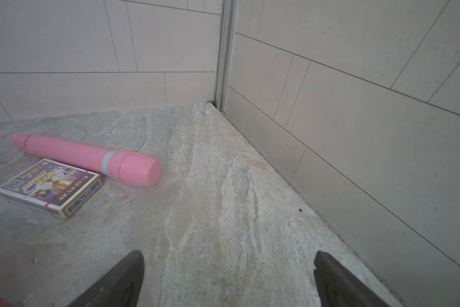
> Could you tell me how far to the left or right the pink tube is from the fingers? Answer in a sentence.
The horizontal offset in the image from the tool tip to the pink tube is 13 cm left.
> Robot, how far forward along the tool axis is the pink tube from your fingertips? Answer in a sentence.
Moving straight along its axis, the tool tip reaches the level of the pink tube after 14 cm.
